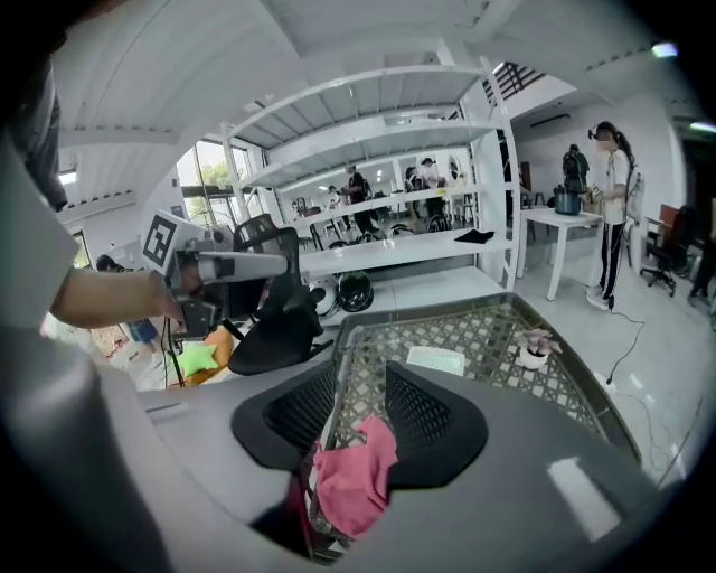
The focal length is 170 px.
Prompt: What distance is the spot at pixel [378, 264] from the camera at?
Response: 3.9 ft

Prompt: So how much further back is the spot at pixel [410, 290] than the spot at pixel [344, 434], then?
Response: 4.2 ft

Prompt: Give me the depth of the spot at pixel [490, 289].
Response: 4.1 ft

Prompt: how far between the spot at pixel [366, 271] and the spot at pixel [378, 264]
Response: 2.3 ft

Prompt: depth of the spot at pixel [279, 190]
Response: 5.0 ft

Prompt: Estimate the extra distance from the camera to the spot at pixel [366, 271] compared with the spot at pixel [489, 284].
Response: 1.8 ft

